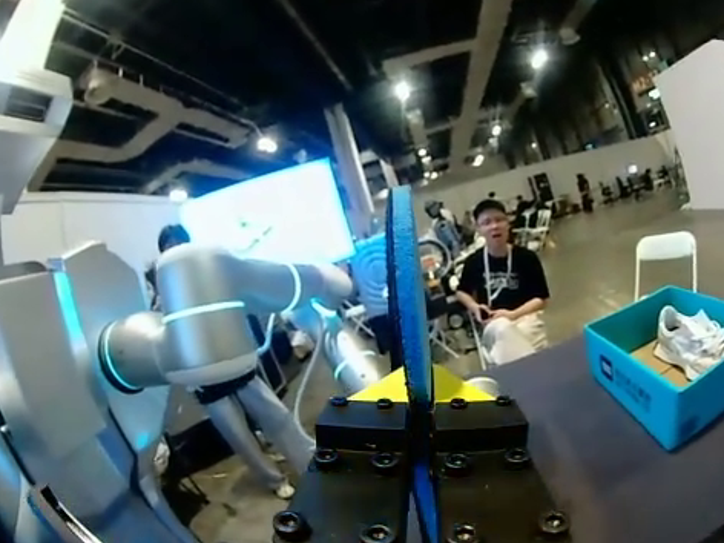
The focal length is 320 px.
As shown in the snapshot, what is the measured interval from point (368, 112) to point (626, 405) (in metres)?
7.000

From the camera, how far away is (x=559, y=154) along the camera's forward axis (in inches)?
241.41

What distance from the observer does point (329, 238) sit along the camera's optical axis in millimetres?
1970

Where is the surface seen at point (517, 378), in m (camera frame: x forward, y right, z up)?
(0.792, 0.421, -0.308)

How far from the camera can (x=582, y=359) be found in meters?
0.716

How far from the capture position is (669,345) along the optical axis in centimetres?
45.9

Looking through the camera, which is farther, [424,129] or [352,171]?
[424,129]

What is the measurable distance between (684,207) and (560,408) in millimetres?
6411

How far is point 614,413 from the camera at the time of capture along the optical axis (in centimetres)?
46.7

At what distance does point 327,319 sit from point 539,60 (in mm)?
7561

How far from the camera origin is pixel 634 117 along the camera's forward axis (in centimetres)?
463.3

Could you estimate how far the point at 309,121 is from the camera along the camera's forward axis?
619.4 centimetres

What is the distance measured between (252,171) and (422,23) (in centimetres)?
426.3

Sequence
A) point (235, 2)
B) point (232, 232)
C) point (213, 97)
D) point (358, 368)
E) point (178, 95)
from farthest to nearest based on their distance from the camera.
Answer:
point (213, 97)
point (178, 95)
point (235, 2)
point (232, 232)
point (358, 368)

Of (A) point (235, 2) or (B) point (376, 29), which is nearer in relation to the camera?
(A) point (235, 2)

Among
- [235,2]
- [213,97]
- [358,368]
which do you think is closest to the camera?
[358,368]

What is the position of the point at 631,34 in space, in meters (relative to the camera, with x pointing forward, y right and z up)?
(3.640, 5.534, 5.162)

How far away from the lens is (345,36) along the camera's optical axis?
423.9 cm

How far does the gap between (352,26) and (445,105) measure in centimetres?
325.1

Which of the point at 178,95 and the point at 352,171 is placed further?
the point at 352,171

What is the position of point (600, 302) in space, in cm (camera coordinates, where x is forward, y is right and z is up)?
(251.9, 229.5, -35.6)

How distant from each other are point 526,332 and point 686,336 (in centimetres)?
113.0

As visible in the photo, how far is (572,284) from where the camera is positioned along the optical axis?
325.8cm
